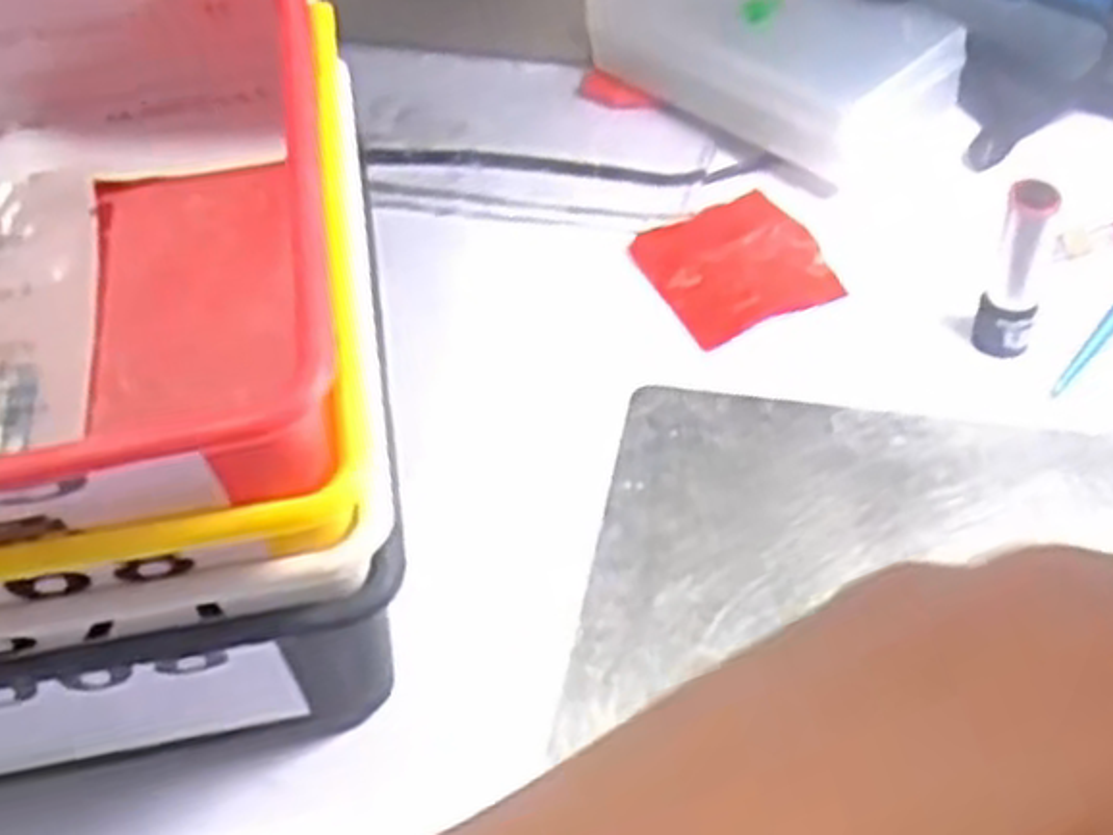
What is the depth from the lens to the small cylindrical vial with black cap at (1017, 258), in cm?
40.7
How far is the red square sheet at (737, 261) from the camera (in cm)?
44.8
